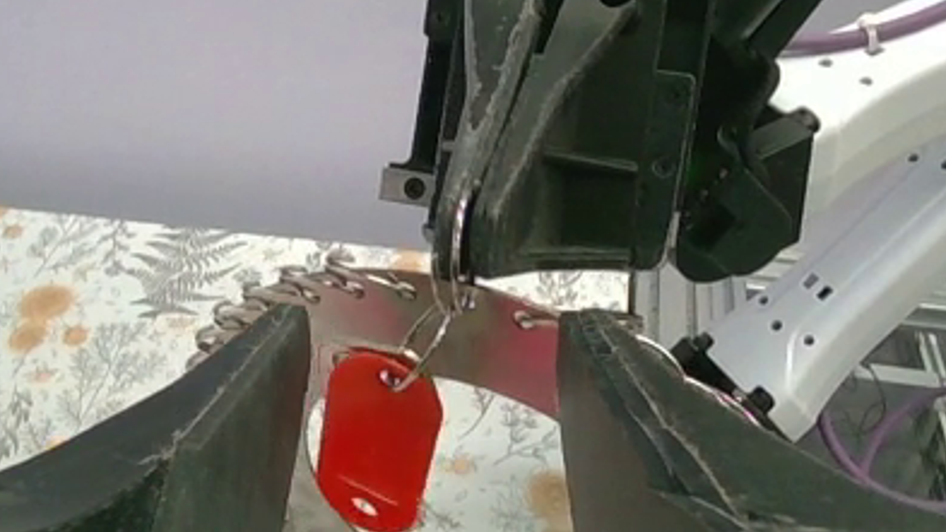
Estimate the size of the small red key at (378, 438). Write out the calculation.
Real size ≈ 3.0 cm
Endpoints: (360, 527), (394, 359)
Size in the image = sqrt((394 - 360)^2 + (527 - 359)^2) = 171 px
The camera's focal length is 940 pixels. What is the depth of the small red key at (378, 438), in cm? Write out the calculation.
Distance from the camera = focal length * real size / size in the image = 940 * 3.0 / 171 = 16.5 cm
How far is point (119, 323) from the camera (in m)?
0.759
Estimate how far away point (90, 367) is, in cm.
71.8
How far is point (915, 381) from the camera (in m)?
0.761
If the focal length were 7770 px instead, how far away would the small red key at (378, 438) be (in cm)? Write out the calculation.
Distance from the camera = focal length * real size / size in the image = 7770 * 3.0 / 171 = 136.3 cm
